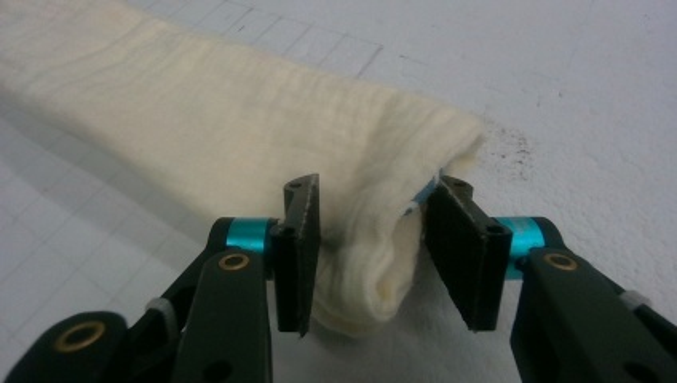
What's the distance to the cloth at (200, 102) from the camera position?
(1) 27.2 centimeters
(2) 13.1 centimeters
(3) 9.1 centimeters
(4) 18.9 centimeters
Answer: (2)
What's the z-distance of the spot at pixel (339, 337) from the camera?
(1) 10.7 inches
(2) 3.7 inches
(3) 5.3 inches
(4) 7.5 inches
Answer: (2)
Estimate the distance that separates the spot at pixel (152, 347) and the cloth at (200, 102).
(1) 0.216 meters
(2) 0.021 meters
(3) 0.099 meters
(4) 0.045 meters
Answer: (3)
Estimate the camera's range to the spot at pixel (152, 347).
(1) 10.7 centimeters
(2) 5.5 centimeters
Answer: (2)
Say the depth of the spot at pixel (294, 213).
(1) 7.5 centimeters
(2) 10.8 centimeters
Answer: (1)
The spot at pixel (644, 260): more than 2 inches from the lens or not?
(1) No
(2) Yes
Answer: (2)
